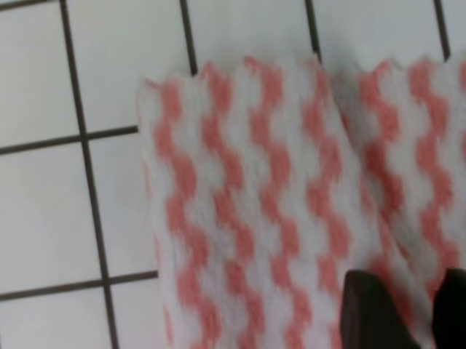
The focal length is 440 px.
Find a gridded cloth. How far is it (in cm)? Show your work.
Pixel: (264, 214)
Edge pixels: (151, 222), (370, 196)
Span in the image = sqrt((370 - 151)**2 + (222 - 196)**2) = 221 px
Real span ~ 6.8 cm
Distance = focal length * real span / span in the image = 440 * 6.8 / 221 = 13.5 cm
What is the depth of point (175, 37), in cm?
14.4
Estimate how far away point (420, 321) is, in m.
0.13
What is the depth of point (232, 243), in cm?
13.9
